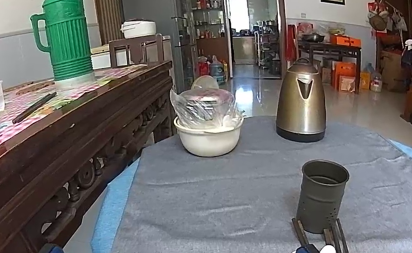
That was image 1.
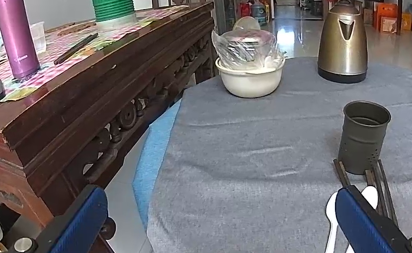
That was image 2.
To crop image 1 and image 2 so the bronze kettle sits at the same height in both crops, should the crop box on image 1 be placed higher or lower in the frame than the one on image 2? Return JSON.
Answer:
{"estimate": "lower"}
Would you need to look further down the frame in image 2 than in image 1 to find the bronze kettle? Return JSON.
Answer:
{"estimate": "no"}
